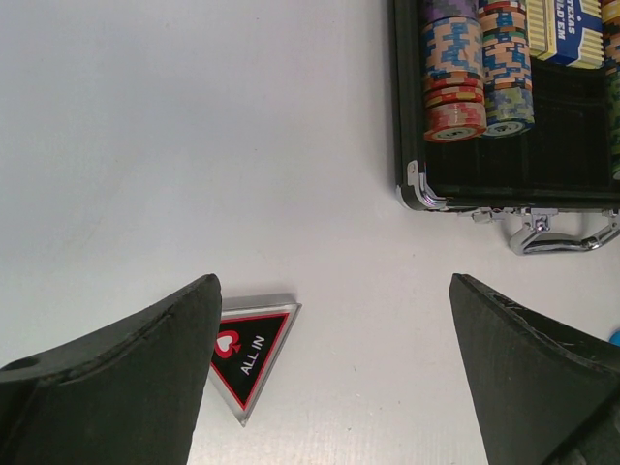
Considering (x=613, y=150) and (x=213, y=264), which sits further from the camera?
(x=613, y=150)

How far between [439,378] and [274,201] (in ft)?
0.53

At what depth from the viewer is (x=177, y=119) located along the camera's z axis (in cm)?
22.6

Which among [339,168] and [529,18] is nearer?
[339,168]

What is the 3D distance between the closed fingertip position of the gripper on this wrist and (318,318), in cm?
10.4

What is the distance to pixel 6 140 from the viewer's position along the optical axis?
7.81 inches

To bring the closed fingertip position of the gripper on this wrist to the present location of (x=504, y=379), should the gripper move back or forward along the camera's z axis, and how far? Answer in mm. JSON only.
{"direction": "back", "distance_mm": 51}

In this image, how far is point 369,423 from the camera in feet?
0.84

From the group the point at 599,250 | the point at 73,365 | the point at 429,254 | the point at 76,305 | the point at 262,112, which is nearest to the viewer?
the point at 73,365

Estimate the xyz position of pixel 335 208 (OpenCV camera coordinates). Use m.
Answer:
(0.016, -0.015, 0.256)

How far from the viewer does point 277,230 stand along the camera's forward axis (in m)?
0.24

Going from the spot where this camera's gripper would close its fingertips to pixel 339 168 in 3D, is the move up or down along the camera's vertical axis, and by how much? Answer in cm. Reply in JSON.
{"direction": "up", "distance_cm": 5.8}

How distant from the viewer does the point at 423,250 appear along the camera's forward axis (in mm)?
278

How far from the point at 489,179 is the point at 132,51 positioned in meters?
0.23

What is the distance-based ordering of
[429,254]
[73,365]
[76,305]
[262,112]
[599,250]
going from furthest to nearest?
1. [599,250]
2. [429,254]
3. [262,112]
4. [76,305]
5. [73,365]

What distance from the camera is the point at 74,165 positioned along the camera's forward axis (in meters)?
0.21

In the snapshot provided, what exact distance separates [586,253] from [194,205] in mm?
322

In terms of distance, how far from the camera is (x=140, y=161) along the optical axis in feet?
0.72

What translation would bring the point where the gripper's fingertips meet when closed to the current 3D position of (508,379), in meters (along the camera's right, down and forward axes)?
(0.038, 0.017, -0.053)

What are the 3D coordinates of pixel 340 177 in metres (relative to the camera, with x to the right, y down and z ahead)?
(0.019, -0.034, 0.259)

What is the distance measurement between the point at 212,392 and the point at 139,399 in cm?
14.3

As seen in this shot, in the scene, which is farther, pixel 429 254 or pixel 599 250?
pixel 599 250

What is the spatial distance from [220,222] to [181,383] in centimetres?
12.7

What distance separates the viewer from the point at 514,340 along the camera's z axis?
0.09 meters

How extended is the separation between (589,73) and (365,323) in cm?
27.7

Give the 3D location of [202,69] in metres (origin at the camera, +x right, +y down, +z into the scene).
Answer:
(-0.058, -0.090, 0.233)

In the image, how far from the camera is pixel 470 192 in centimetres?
24.8
